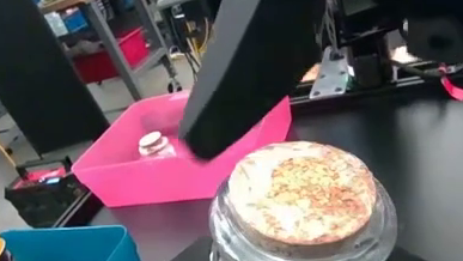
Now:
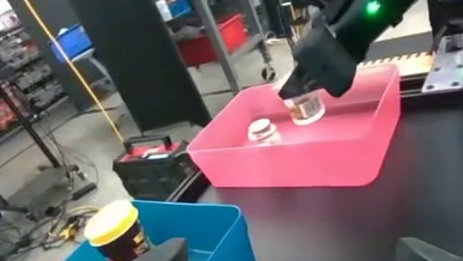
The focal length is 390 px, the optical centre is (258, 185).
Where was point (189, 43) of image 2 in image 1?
[87, 59]
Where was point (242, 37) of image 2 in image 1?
[144, 52]
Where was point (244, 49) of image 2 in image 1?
[148, 64]
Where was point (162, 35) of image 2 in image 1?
[54, 50]
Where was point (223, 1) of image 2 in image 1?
[122, 16]
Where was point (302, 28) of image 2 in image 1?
[200, 41]
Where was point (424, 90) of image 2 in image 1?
[311, 96]
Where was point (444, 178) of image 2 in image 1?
hidden
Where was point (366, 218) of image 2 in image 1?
hidden
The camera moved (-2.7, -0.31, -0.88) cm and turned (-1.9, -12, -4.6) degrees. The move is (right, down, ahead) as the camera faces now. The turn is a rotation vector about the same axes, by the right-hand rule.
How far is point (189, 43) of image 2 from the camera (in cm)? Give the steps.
Match in image 1: (87, 59)
Lens distortion: small
Without the rotation = (87, 59) rotated by (1.9, 12, 4.6) degrees = (186, 43)
Shift in x = 186 - 189 = -3 px, too small to triangulate
Estimated depth ≈ 311.3 cm
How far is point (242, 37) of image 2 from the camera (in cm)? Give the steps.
Match in image 1: (144, 52)
Lens distortion: small
Without the rotation = (144, 52) rotated by (1.9, 12, 4.6) degrees = (239, 37)
Shift in x = 239 - 242 = -3 px, too small to triangulate
Estimated depth ≈ 318.6 cm
